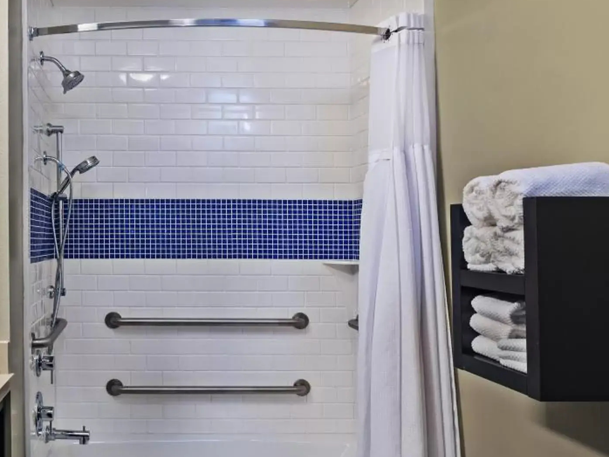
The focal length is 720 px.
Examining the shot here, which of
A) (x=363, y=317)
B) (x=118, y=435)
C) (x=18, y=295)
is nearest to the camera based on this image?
(x=18, y=295)

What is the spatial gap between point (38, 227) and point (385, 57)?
1.43 meters

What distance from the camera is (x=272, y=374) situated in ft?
11.4

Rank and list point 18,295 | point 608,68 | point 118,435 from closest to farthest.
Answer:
point 608,68, point 18,295, point 118,435

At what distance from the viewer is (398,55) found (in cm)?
263

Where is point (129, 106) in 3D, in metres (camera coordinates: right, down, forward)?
(-0.83, -0.58, 3.34)

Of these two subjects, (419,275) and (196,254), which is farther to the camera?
(196,254)

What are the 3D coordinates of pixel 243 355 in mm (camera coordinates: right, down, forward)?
(-301, 612, 3469)

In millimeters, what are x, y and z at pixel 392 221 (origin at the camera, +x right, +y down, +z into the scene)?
(290, -24, 2549)

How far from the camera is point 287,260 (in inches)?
138

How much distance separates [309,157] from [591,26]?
1842mm

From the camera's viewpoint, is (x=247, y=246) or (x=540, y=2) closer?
(x=540, y=2)

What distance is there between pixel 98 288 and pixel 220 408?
815mm

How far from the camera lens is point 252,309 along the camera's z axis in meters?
3.47

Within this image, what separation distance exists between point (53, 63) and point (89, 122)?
38 centimetres

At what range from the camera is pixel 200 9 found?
11.3 feet

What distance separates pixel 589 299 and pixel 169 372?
224 centimetres

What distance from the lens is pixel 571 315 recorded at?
62.4 inches

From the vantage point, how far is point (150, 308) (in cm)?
337

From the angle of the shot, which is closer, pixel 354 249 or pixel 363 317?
pixel 363 317

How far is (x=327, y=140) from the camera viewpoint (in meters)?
3.54

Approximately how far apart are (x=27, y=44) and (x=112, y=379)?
165cm

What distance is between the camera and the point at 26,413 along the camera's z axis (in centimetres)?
230
